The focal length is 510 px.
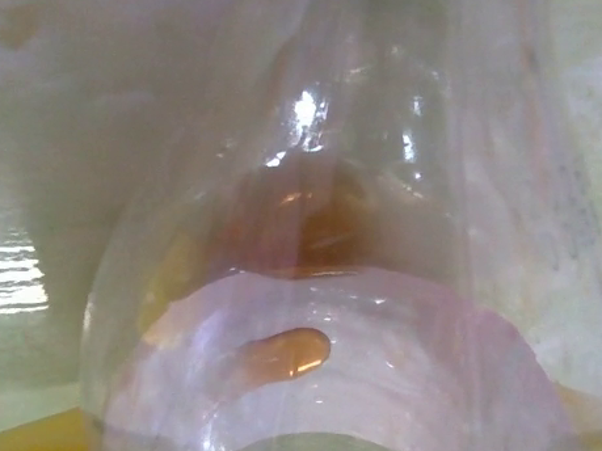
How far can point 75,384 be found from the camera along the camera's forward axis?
0.104 m

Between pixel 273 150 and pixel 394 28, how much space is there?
28 millimetres

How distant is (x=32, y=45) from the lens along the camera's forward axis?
0.246ft

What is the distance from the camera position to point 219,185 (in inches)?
3.42

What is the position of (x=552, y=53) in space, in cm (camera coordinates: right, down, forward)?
(4.8, -3.3, 9.3)

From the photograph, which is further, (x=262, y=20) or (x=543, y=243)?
(x=543, y=243)

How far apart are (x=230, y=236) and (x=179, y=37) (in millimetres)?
34

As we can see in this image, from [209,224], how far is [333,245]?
0.93 inches

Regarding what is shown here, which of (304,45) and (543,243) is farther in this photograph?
(543,243)

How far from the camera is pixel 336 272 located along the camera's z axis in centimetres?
9.9

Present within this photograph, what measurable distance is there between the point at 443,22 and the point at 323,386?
0.065m

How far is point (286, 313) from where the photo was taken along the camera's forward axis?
3.62 inches

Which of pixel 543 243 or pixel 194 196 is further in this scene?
pixel 543 243

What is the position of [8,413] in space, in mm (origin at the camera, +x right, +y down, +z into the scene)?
(-57, 37, 103)

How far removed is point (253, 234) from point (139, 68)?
3.3cm

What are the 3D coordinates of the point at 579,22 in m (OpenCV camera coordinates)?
(0.052, -0.038, 0.091)

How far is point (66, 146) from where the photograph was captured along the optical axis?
8.3 cm

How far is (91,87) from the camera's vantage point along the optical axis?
0.260ft

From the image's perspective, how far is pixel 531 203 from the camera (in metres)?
0.104

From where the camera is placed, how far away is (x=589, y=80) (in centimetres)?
9.7

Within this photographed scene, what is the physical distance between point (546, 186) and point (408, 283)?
0.115ft
